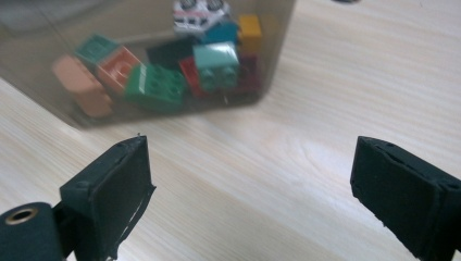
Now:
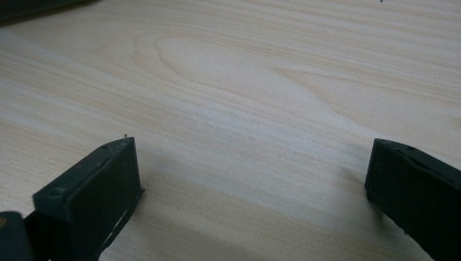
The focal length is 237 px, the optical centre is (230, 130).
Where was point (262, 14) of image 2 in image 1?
[376, 132]
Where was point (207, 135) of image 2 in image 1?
[343, 223]
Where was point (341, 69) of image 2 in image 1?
hidden
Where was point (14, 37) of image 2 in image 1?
[207, 123]
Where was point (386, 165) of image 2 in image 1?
on the gripper
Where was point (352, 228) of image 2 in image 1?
out of view
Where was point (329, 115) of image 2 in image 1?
hidden
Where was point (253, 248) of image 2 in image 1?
out of view
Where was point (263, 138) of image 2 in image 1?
[382, 233]
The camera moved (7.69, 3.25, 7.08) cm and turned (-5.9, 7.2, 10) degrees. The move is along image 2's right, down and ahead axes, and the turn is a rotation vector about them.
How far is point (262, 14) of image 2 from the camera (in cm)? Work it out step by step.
In image 1: (376, 132)
Lens distortion: small
Without the rotation = (376, 132) rotated by (5.9, -7.2, -10) degrees = (335, 87)
Parallax in x = 335 - 262 = 73 px
Pixels from centre = 335 - 230 = 105 px
Depth = (focal length * move right - pixels from centre * move ahead) / parallax = (237 * 7.69 - 105 * 7.08) / 73 = (1822.53 - 743.4) / 73 = 1079.13 / 73 = 14.8 cm
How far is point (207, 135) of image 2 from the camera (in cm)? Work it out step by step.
In image 1: (343, 223)
Lens distortion: small
Without the rotation = (343, 223) rotated by (5.9, -7.2, -10) degrees = (317, 175)
Parallax in x = 317 - 207 = 110 px
Pixels from centre = 317 - 230 = 87 px
Depth = (focal length * move right - pixels from centre * move ahead) / parallax = (237 * 7.69 - 87 * 7.08) / 110 = (1822.53 - 615.96) / 110 = 1206.57 / 110 = 11.0 cm
